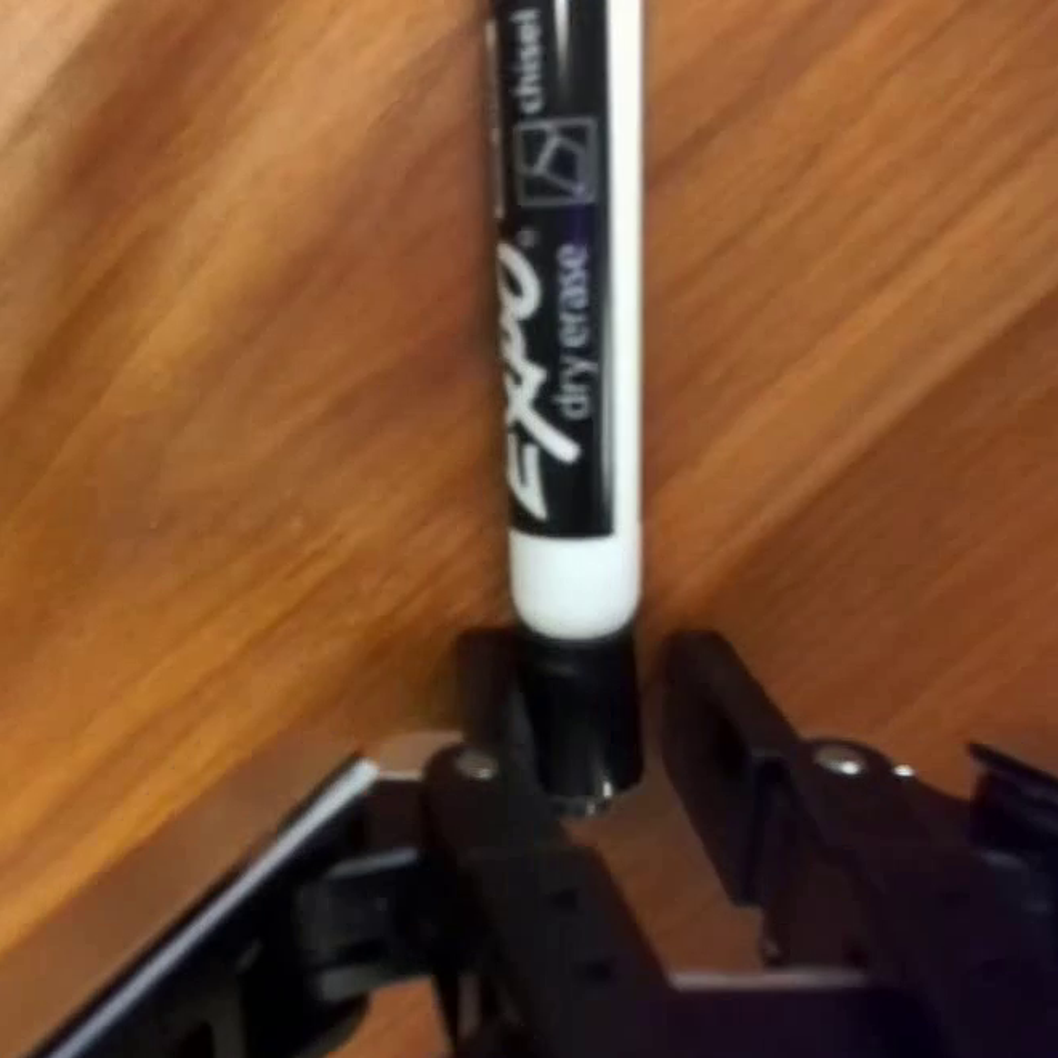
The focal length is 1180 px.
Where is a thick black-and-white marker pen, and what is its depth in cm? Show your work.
Pixel: (552, 483)
Edge pixels: (504, 405), (638, 405)
Size in pixels = 638 − 504 = 134 px
True size ≈ 1.7 cm
Depth = focal length × true size ÷ size in pixels = 1180 × 1.7 ÷ 134 = 15.0 cm
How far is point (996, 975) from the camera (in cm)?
8.7
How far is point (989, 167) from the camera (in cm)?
14.9
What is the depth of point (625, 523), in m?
0.15
